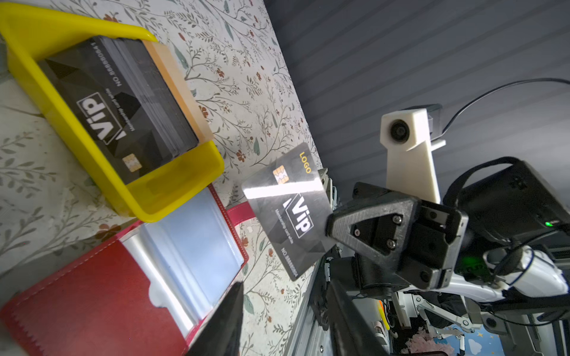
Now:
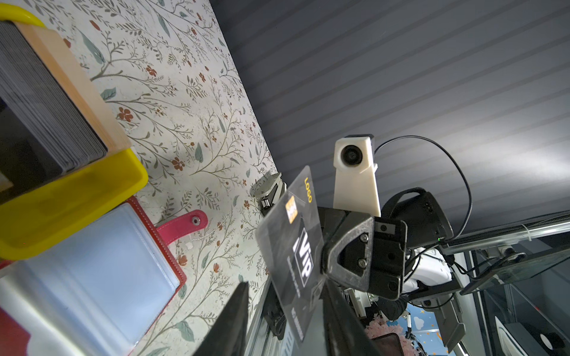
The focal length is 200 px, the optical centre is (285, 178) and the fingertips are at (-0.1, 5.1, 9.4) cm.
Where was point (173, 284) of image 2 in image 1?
[239, 260]
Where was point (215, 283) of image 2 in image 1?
[270, 266]
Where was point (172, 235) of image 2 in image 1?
[238, 219]
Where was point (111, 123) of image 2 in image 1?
[200, 119]
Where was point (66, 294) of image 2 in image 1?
[169, 255]
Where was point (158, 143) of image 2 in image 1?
[226, 136]
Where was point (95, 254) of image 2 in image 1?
[186, 227]
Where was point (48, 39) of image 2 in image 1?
[161, 52]
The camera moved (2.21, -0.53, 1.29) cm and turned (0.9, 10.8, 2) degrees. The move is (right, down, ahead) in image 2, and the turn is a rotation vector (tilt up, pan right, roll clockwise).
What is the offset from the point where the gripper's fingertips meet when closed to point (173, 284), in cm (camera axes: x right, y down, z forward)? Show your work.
Same point in image 1: (239, 260)
Lens distortion: small
Without the rotation = (239, 260) rotated by (-0.9, -10.8, -2) degrees = (200, 271)
Disparity in x = 200 - 173 = 27 px
Pixels from centre = 200 - 285 = -85 px
Depth = (focal length · move right - pixels from centre · move ahead) / disparity = (200 · 2.21 - (-85) · 1.29) / 27 = (442 - (-109.65)) / 27 = 551.65 / 27 = 20.4 cm
Right of the camera ≈ -11.4 cm
Down from the camera ≈ 10.1 cm
From the fingertips = (right, down, depth) - fingertips = (-11.4, 10.1, 20.4) - (-0.1, 5.1, 9.4) = (-11.3, 5.0, 11.0) cm
Would closing now pinch that exact spot? no
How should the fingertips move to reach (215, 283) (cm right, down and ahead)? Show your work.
Same point in image 1: (270, 266)
Lens distortion: small
Without the rotation = (270, 266) rotated by (-0.9, -10.8, -2) degrees = (234, 274)
Disparity in x = 234 - 215 = 19 px
Pixels from centre = 234 - 285 = -51 px
Depth = (focal length · move right - pixels from centre · move ahead) / disparity = (200 · 2.21 - (-51) · 1.29) / 19 = (442 - (-65.79)) / 19 = 507.79 / 19 = 26.7 cm
Right of the camera ≈ -9.3 cm
Down from the camera ≈ 13.2 cm
From the fingertips = (right, down, depth) - fingertips = (-9.3, 13.2, 26.7) - (-0.1, 5.1, 9.4) = (-9.2, 8.1, 17.3) cm
Would closing now pinch that exact spot? no
